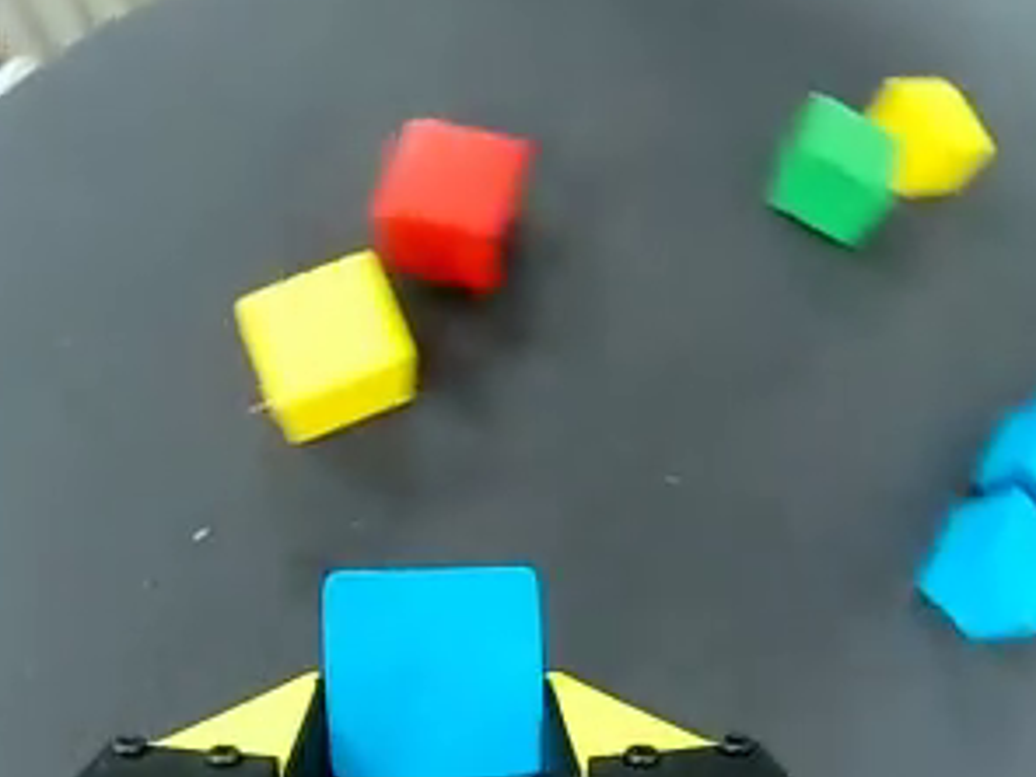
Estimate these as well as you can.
true width of the red cube at (449, 194): 3 centimetres
the green cube at (838, 159) z distance from camera: 19 centimetres
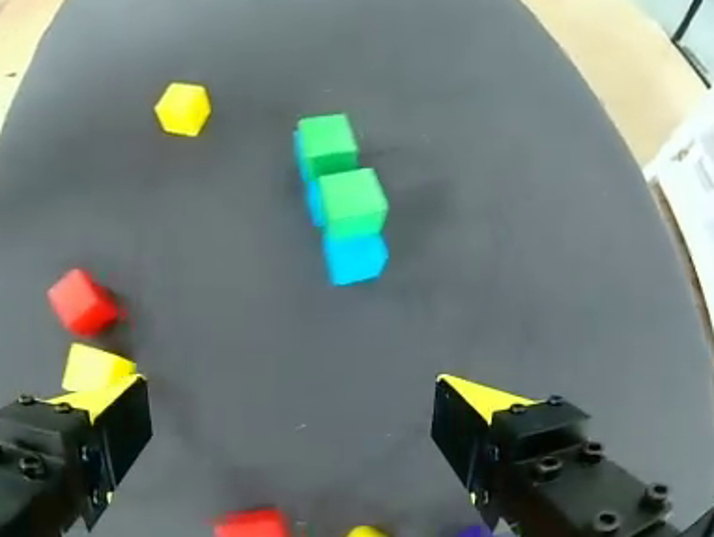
true width of the green cube at (354, 201): 3 centimetres
the yellow cube at (184, 107) z distance from camera: 29 centimetres
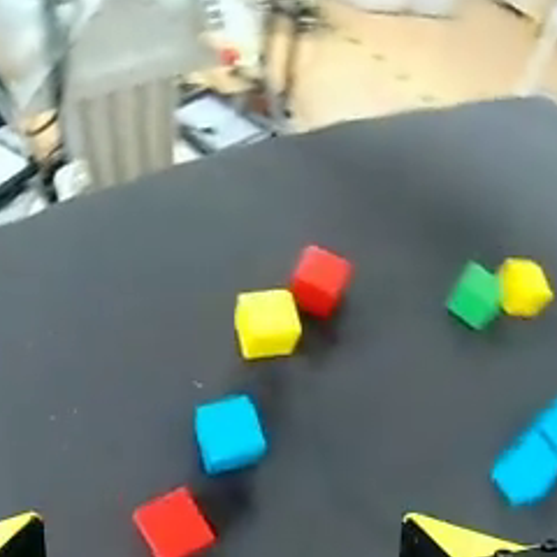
true width of the yellow cube at (268, 326): 4 centimetres
the blue cube at (228, 425) z distance from camera: 25 centimetres
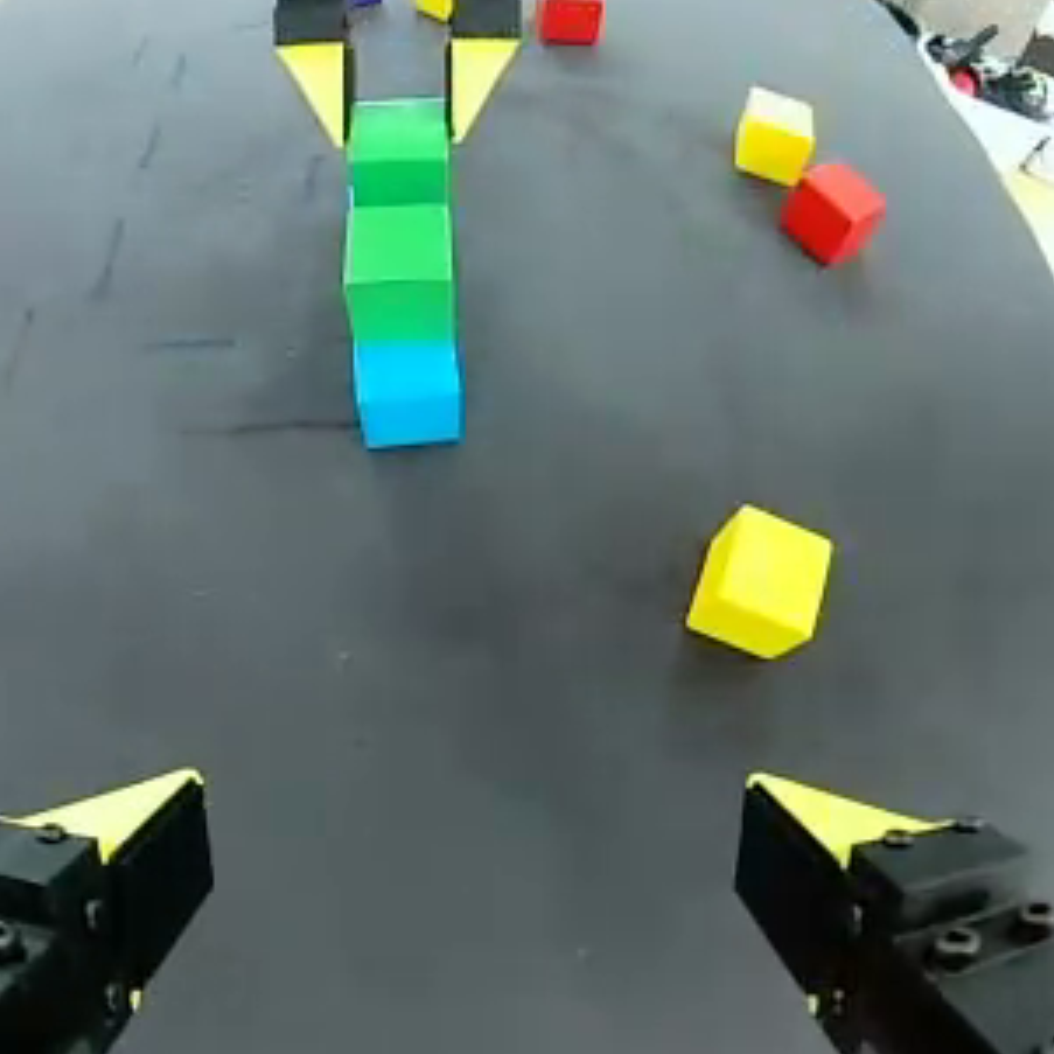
the yellow cube at (775, 141) z distance from camera: 27 centimetres
